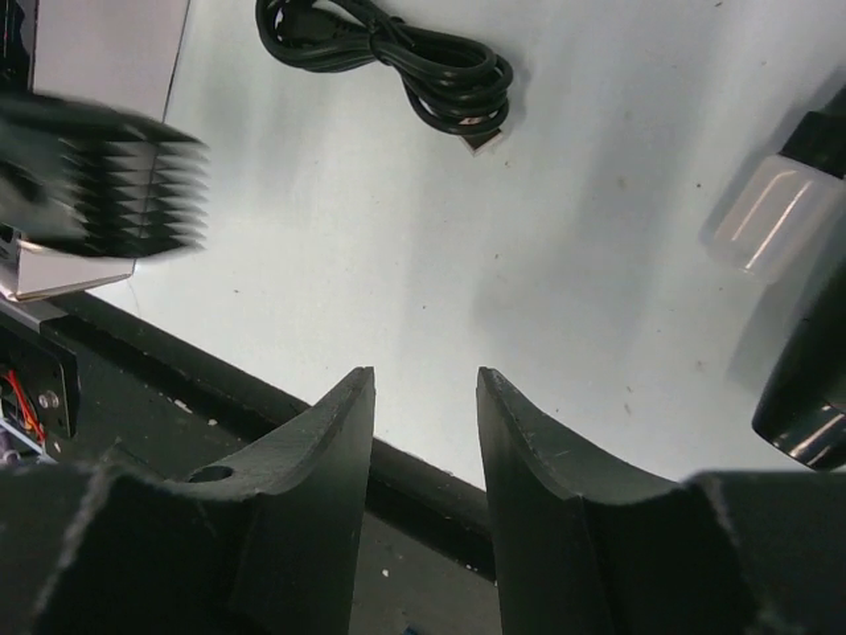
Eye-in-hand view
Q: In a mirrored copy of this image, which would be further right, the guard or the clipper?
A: the guard
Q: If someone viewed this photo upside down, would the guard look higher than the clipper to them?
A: no
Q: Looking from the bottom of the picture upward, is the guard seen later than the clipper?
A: yes
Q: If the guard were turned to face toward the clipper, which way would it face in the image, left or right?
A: right
